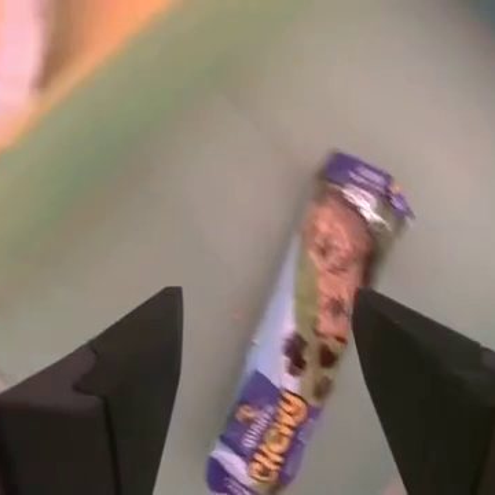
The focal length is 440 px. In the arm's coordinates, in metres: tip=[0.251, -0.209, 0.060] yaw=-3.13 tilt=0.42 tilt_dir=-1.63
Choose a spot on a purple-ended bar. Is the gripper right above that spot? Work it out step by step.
Purple-ended bar: pixel (316, 330)
Spot straight below the gripper: (247, 302)
Error right in the image ≈ 0.024 m
Error up in the image ≈ -0.009 m
Image right, in the arm's axes = (cos(yaw), sin(yaw)) = (cos(-3.13), sin(-3.13)) = (-1.000, -0.012)
Image up, in the arm's axes = (-sin(yaw), cos(yaw)) = (0.012, -1.000)
Move = error right × image right + error up × image up = 0.024 × (-1.000, -0.012) + (-0.009) × (0.012, -1.000) = (-0.024, 0.009) m
Goal = tip + move = (0.251, -0.209) + (-0.024, 0.009) = (0.227, -0.200) m
Length of the move = √((-0.024)² + 0.009²) = 0.026 m
Lined up (within 0.02 m)? 0.026 ≥ 0.02, so no
